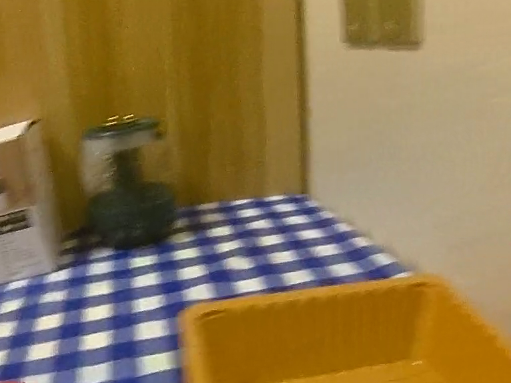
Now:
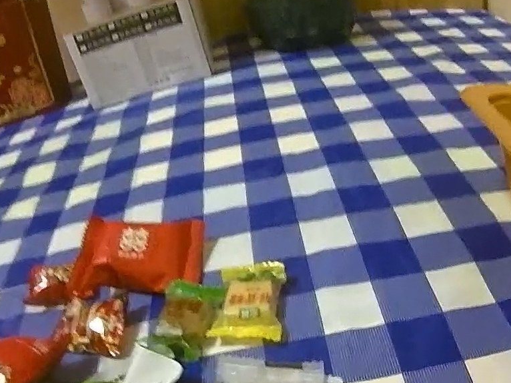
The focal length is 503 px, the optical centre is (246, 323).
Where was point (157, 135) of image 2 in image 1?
[4, 325]
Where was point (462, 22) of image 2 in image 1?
[274, 211]
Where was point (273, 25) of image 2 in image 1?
[106, 226]
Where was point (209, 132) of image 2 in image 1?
[44, 325]
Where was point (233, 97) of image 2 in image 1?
[67, 294]
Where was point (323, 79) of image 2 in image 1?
[137, 278]
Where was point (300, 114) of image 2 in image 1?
[113, 312]
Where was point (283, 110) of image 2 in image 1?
[102, 307]
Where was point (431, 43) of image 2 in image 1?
[236, 237]
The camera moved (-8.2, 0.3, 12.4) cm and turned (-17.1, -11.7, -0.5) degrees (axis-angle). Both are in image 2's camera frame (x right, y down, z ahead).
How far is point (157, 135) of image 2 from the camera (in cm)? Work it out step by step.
Same point in image 1: (4, 325)
Lens distortion: too large to triangulate
Depth ≈ 39.2 cm
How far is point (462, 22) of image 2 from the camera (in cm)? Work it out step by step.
Same point in image 1: (274, 211)
Lens distortion: too large to triangulate
Depth ≈ 49.5 cm
